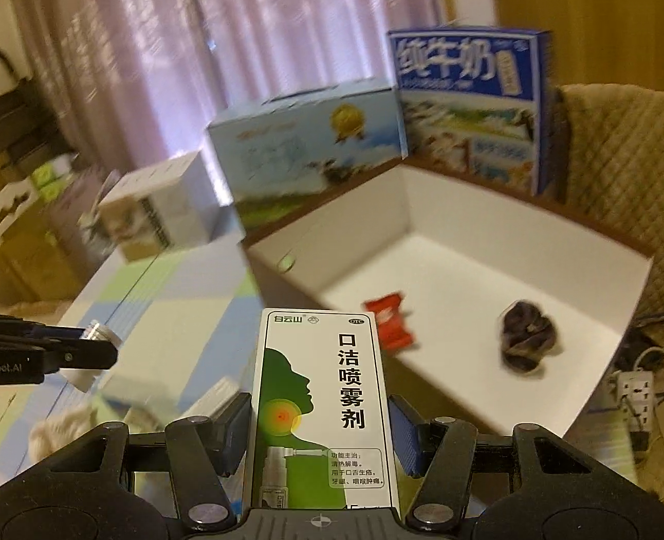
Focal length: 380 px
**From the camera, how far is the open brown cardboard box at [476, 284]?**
17.5 inches

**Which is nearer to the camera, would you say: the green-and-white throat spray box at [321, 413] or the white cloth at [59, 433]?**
the green-and-white throat spray box

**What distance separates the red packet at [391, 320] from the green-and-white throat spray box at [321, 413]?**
10.9 inches

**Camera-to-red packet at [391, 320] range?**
15.5 inches

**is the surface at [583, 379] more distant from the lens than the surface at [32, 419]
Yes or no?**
no

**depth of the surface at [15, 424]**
15.3 inches

